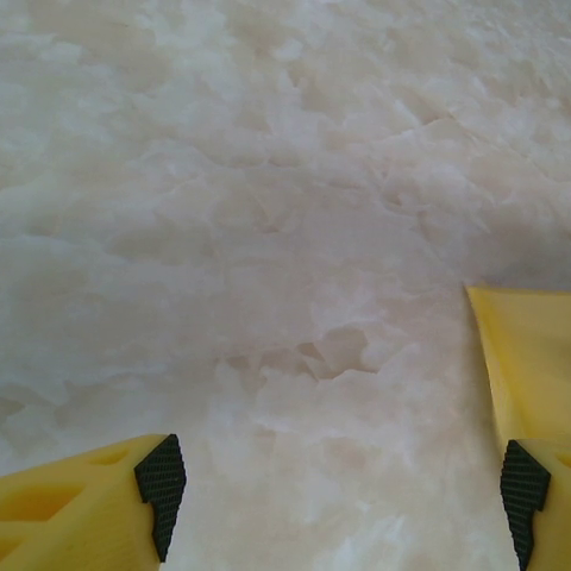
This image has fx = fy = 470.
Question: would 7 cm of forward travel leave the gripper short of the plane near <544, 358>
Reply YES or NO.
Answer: YES.

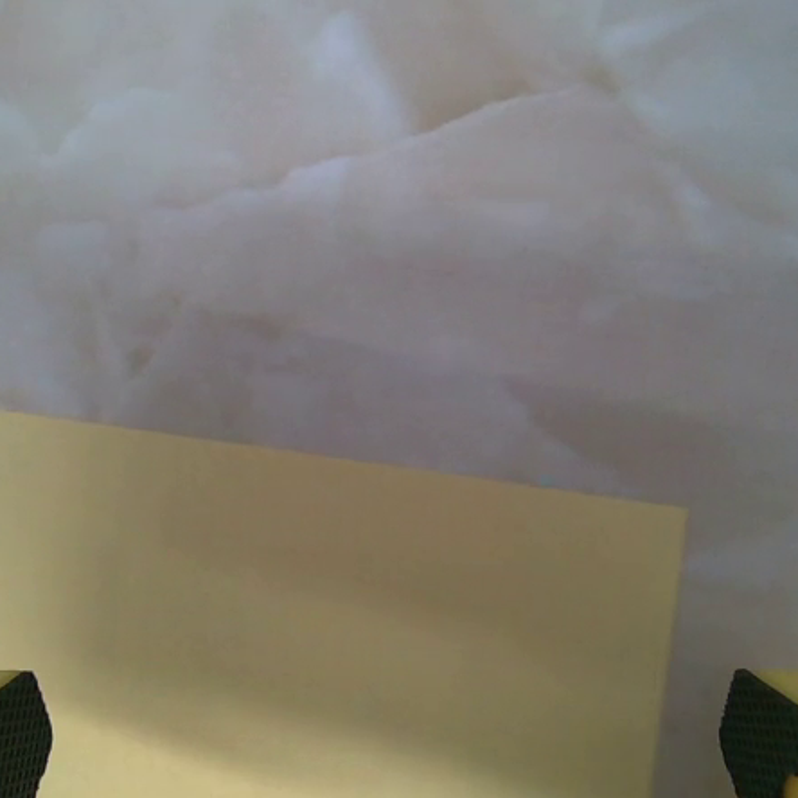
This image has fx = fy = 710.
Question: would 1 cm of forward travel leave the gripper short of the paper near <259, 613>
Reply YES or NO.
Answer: YES.

